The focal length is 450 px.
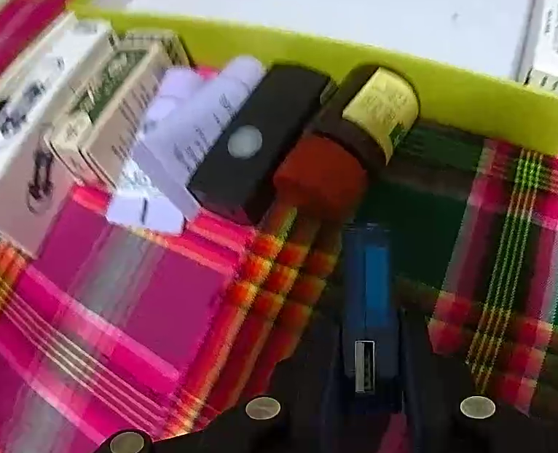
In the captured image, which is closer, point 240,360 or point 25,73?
point 240,360

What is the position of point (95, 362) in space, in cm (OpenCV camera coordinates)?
(-7.3, 5.2, 15.9)

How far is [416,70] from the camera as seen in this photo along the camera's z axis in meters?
0.150

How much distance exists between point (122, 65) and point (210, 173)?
0.076m

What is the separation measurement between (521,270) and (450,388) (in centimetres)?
7.3

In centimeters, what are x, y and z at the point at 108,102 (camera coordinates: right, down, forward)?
(-7.4, -5.0, 17.6)

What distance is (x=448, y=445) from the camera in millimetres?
71

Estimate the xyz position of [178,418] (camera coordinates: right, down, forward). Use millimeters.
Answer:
(-37, 65, 142)

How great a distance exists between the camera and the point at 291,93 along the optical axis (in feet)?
0.552

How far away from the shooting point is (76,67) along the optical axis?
0.597 feet

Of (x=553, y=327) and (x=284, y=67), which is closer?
(x=553, y=327)

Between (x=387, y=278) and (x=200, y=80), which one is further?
(x=200, y=80)

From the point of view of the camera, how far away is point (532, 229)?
0.141 metres

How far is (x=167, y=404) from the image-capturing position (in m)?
0.145

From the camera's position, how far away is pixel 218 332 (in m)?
0.153

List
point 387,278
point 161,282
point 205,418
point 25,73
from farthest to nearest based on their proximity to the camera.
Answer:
point 25,73, point 161,282, point 205,418, point 387,278

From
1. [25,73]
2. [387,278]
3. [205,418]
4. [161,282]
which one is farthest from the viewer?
[25,73]

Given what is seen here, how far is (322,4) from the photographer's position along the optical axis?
222mm

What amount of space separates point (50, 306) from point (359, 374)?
13.9 cm

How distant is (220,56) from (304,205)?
0.092 metres

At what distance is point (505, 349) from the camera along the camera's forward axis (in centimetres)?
12.5

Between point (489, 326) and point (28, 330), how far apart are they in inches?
7.25

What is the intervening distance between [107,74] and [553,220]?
0.640ft
